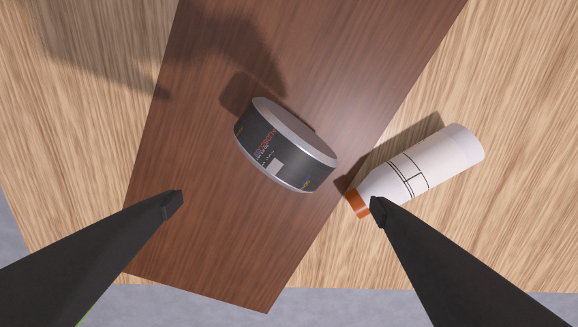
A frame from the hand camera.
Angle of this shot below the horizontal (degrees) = 68
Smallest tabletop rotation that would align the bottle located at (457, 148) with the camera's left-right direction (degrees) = 34
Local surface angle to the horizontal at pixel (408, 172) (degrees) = 39
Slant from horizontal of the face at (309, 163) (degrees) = 16
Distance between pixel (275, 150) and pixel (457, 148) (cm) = 16.3
